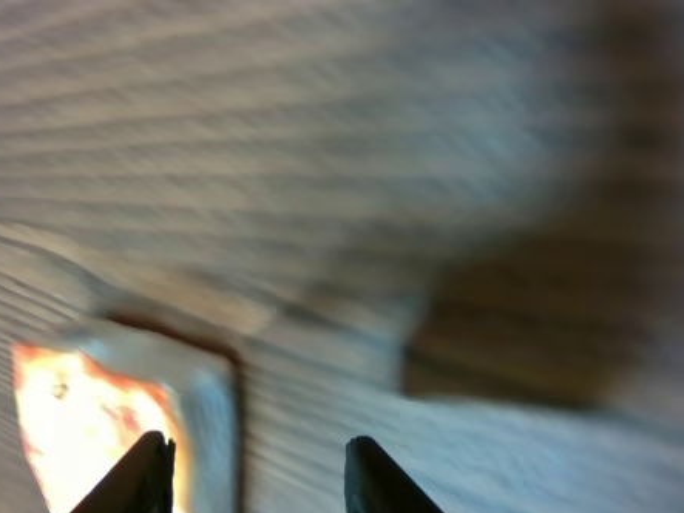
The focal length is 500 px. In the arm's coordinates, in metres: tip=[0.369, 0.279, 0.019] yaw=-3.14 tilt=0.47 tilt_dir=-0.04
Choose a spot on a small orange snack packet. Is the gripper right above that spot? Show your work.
Small orange snack packet: pixel (116, 383)
Where the gripper would land: (320, 391)
Offset right in the image ~ -0.040 m
Offset up in the image ~ 0.003 m
Image right, in the arm's axes = (cos(yaw), sin(yaw)) = (cos(-3.14), sin(-3.14)) = (-1.000, -0.002)
Image up, in the arm's axes = (-sin(yaw), cos(yaw)) = (0.002, -1.000)
Move = offset right * image right + offset up * image up = -0.040 * (-1.000, -0.002) + 0.003 * (0.002, -1.000) = (0.040, -0.003) m
Goal = tip + move = (0.369, 0.279) + (0.040, -0.003) = (0.409, 0.276) m
Distance to move = sqrt(0.040**2 + (-0.003)**2) = 0.040 m
Lined up (within 0.02 m)? 0.040 >= 0.02, so no
